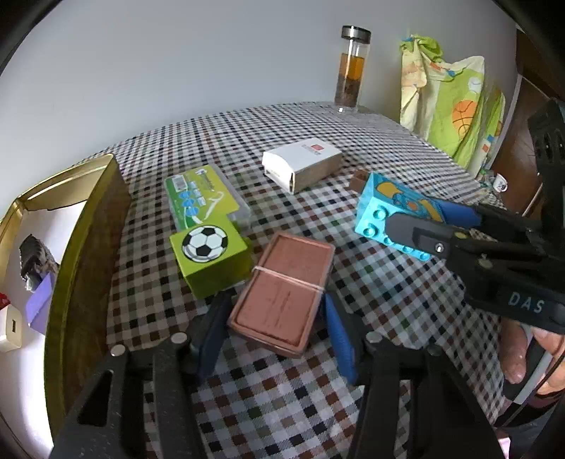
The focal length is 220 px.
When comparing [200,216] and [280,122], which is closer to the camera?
[200,216]

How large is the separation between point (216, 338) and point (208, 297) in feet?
0.14

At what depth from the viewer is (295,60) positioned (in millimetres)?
327

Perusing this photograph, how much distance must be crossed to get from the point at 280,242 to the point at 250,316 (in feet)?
0.17

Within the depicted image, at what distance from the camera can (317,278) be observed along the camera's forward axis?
0.384 ft

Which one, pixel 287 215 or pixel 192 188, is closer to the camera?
pixel 192 188

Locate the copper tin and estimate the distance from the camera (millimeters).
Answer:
(283, 296), 110 millimeters

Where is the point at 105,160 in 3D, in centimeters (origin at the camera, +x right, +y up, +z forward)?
(-16.0, 7.6, 14.5)

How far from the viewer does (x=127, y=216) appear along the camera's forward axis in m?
0.17

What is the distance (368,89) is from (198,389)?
26.49 inches

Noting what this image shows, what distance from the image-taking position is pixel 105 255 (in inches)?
4.70

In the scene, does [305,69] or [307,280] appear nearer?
[307,280]

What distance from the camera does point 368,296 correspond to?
0.430 feet

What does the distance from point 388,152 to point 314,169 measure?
17.9 cm

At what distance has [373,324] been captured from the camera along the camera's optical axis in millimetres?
118

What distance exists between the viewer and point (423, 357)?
0.197 feet

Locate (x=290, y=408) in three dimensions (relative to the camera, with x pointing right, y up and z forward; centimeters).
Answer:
(0.7, -8.5, 8.6)

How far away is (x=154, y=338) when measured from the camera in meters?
0.10
